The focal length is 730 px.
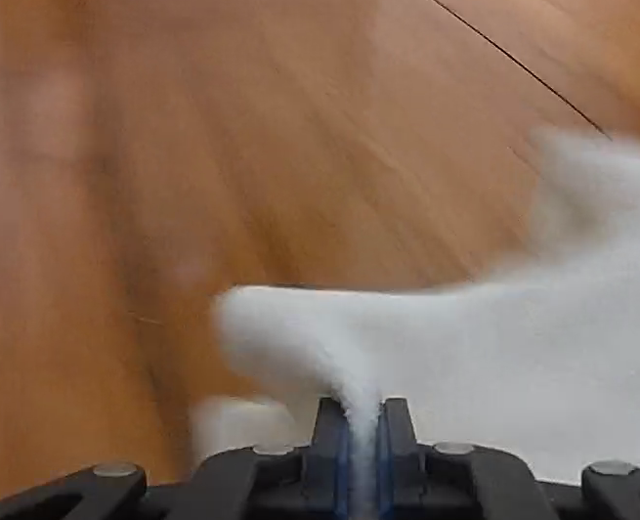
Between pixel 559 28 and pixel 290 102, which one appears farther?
pixel 559 28

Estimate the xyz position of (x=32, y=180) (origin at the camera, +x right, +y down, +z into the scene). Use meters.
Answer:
(-0.165, -0.045, 0.393)

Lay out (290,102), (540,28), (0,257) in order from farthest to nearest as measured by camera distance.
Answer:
(540,28) > (290,102) > (0,257)

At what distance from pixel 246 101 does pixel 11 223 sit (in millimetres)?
183

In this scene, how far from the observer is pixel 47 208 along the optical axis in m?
0.374

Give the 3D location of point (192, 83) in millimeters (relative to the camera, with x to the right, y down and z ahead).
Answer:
(-88, -122, 488)

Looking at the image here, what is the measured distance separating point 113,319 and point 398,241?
0.148 metres

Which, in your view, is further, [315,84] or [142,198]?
[315,84]

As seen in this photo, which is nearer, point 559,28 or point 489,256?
point 489,256

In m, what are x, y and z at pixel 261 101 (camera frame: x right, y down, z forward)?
(-0.039, -0.105, 0.473)

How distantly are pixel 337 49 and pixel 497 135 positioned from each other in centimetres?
15.5

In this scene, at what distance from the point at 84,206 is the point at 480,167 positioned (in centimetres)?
23.2

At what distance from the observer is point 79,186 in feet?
1.278

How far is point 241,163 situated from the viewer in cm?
41.7

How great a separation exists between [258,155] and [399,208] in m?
0.091

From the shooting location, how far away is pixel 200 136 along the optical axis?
43.6 centimetres

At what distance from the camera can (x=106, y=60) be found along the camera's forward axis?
510 mm

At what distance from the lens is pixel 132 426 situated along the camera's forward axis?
0.895 ft

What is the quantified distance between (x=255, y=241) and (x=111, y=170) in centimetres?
10.4

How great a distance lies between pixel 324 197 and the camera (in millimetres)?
396

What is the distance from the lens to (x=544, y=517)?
0.081m

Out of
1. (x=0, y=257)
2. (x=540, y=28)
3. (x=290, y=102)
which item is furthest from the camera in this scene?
(x=540, y=28)

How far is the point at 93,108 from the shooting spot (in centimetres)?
45.5
